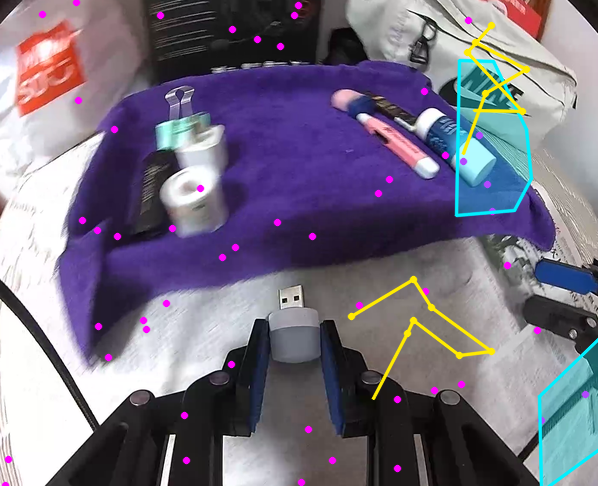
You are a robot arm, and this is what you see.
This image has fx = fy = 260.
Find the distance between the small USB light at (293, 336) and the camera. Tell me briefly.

0.108 m or so.

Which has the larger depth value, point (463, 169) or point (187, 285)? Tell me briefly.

My answer is point (463, 169).

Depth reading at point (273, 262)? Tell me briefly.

About 0.128 m.

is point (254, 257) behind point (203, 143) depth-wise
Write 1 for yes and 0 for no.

0

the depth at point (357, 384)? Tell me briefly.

It's 0.073 m away.

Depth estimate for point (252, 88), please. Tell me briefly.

That's 0.232 m.

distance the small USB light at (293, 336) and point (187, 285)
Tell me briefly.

I'd say 0.061 m.

